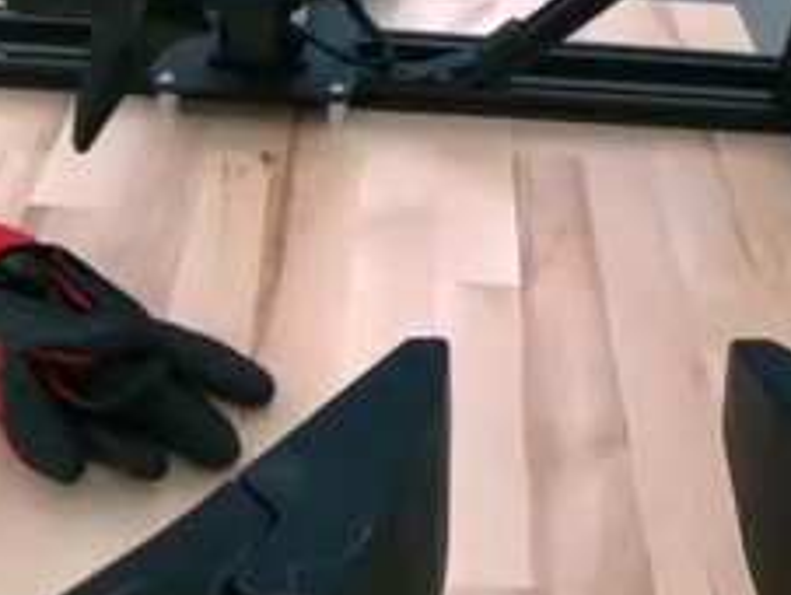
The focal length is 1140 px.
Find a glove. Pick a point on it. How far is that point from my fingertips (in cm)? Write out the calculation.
Where the fingertips would meet: at (597, 401), depth ≈ 11.0 cm
Glove: at (106, 372), depth ≈ 48.7 cm
Ahead = object depth − fingertip depth = 48.7 − 11.0 = 37.7 cm
Right of the fingertips ≈ -17.6 cm
Down from the fingertips ≈ 5.4 cm
Distance = √(ahead² + right² + down²) = √(37.7² + (-17.6)² + 5.4²) = 42.0 cm
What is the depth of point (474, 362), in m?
0.574
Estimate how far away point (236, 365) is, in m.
0.535
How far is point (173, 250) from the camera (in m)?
0.618
